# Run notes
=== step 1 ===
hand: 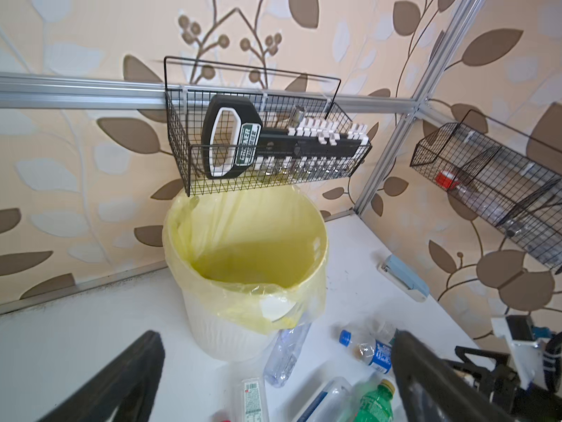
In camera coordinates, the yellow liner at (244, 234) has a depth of 22.1 inches.
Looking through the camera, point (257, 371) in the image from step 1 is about 19.7 inches away.
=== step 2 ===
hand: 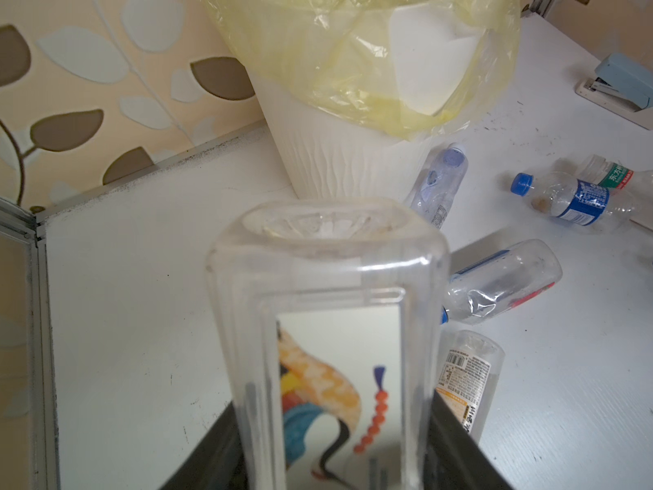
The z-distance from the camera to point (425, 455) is 3.0 inches.
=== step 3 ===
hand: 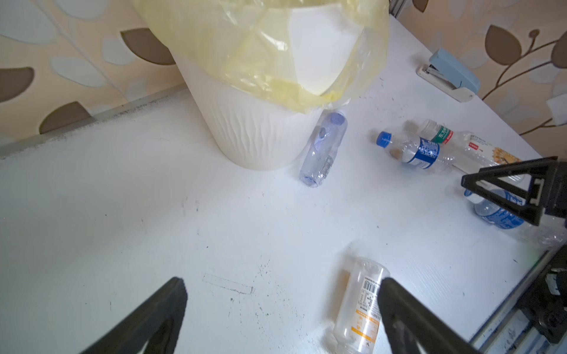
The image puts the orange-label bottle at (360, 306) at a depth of 11.4 inches.
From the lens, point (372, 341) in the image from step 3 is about 10.9 inches away.
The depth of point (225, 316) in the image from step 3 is 12.4 inches.
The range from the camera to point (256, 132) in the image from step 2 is 20.9 inches.
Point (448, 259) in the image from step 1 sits 29.6 inches from the camera.
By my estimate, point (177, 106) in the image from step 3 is 17.7 inches from the camera.
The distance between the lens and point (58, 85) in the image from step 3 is 14.5 inches.
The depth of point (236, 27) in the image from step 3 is 5.5 inches.
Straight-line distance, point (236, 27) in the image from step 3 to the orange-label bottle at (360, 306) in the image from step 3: 13.7 inches.
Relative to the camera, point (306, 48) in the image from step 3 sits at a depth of 6.5 inches.
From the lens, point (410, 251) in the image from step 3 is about 14.9 inches away.
